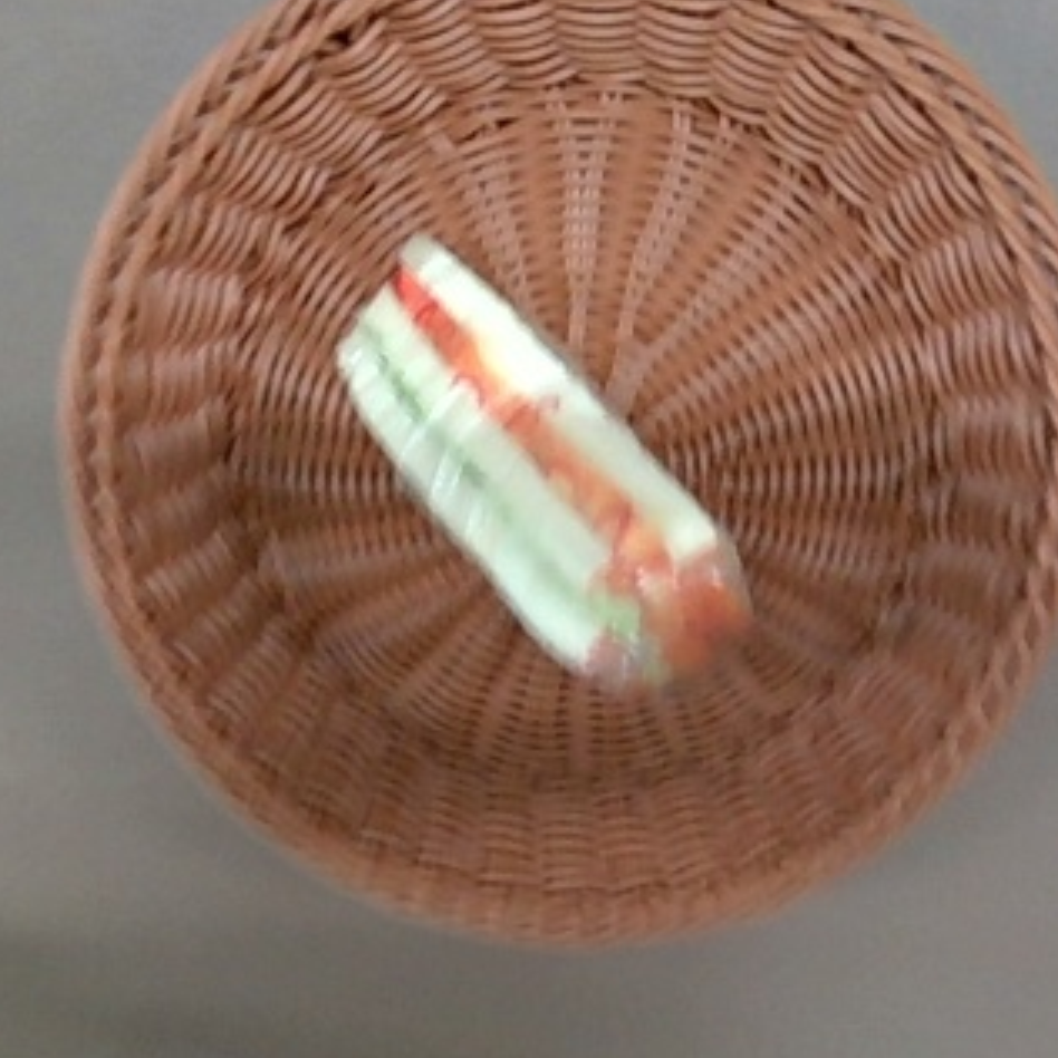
Any idea how wide the basket is? Roughly is fine.
about 29 centimetres
How far is the basket from where the picture was taken? Roughly is fine.
about 39 centimetres
